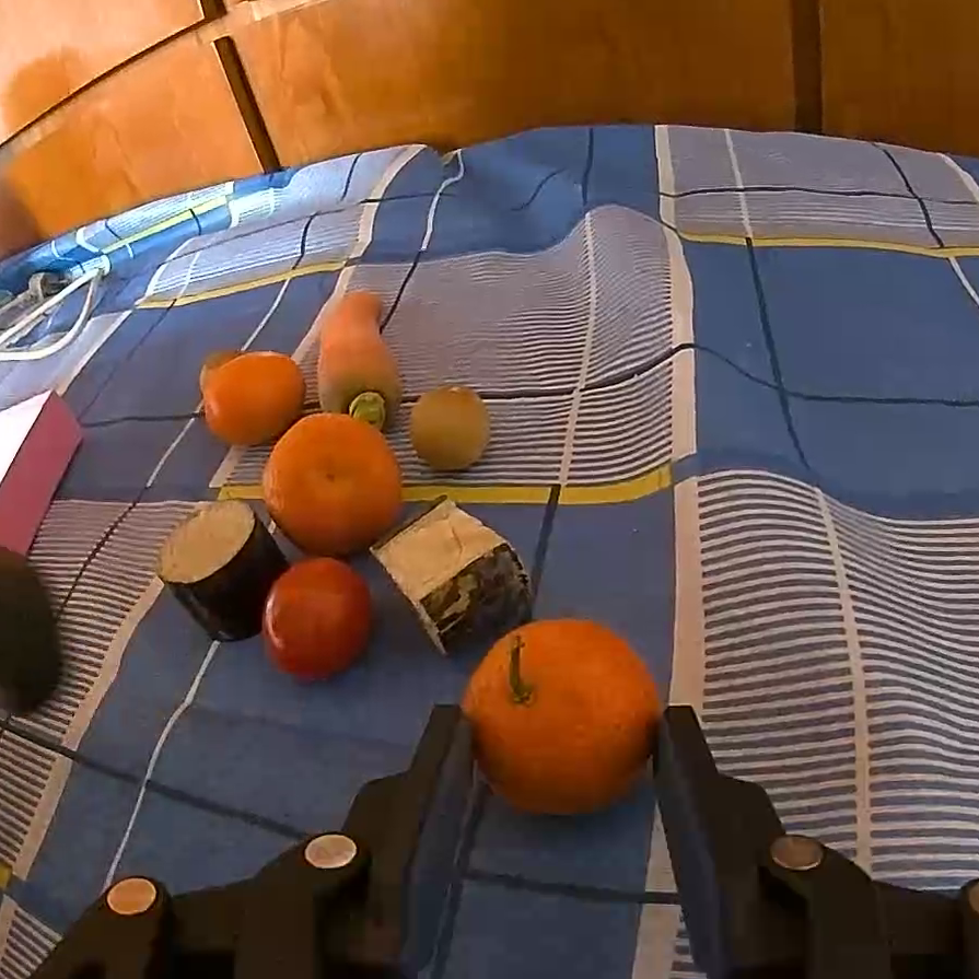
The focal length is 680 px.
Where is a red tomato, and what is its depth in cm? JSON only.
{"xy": [316, 619], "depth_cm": 15.2}
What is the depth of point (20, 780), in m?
0.150
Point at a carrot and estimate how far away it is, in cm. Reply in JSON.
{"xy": [354, 362], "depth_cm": 21.5}
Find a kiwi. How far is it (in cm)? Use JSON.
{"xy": [451, 428], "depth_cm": 19.8}
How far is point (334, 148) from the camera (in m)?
0.407
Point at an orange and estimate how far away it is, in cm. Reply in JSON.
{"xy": [562, 714], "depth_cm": 11.4}
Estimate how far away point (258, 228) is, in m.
0.362
